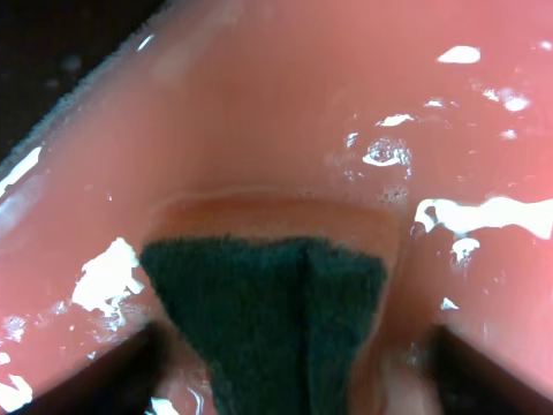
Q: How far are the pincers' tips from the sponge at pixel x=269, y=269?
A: 3.0 cm
